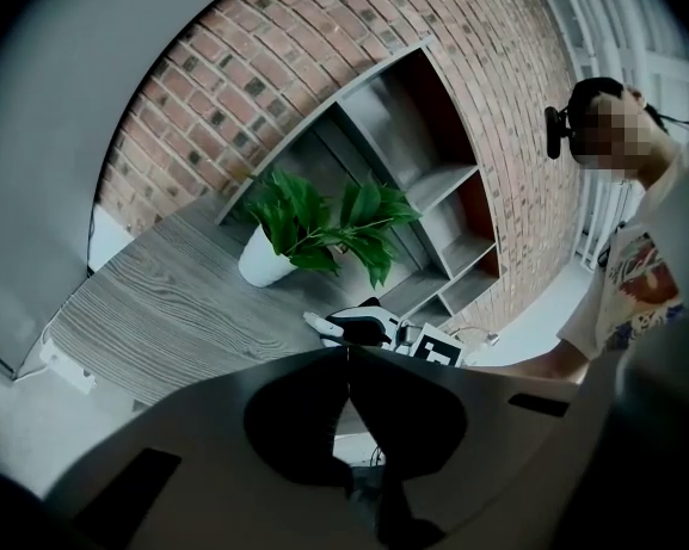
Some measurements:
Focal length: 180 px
Q1. What depth does the camera see pixel (221, 390) at?
A1. 0.045 m

Q2. What's the distance from my viewpoint to pixel (220, 297)?
A2. 0.241 m

Q3. Which of pixel (231, 328) and pixel (260, 267) is the camera farther from?
A3. pixel (260, 267)

Q4. Depth reading at pixel (291, 311)?
A4. 0.364 m

Q5. In this photo, does pixel (388, 319) lie less than 0.1 m from the point the shot was taken from?
A5. no

Q6. i need the depth for pixel (284, 127)
A6. 0.339 m

